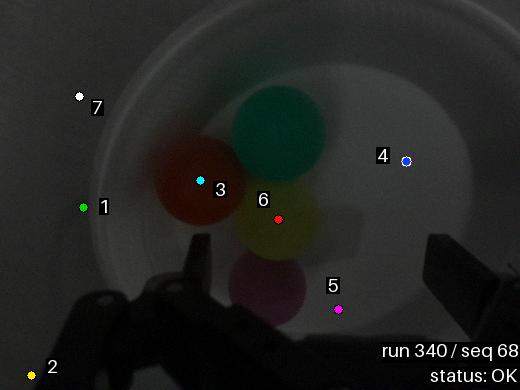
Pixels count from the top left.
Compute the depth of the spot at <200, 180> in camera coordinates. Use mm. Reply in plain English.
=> The estimated depth of the spot at <200, 180> from the camera is 158 millimeters.
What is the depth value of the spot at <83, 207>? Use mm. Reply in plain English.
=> The camera is separated from the spot at <83, 207> by 198 millimeters.
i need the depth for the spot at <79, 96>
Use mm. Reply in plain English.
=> From the viewpoint of this photo, the spot at <79, 96> is 175 millimeters away.
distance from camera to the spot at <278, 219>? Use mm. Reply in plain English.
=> The spot at <278, 219> appears at a camera distance of 172 millimeters.
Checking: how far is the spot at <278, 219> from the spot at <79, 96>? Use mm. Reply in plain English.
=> Measured in 3D, the distance from the spot at <278, 219> to the spot at <79, 96> is 105 millimeters.
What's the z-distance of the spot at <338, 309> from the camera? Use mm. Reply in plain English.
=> From where the picture was taken, the spot at <338, 309> is about 235 millimeters away.
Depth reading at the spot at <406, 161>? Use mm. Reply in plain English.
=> The distance from the camera to the spot at <406, 161> is 197 millimeters.
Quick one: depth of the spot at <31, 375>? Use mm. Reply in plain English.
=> Looking through the camera, the spot at <31, 375> is about 246 millimeters away.
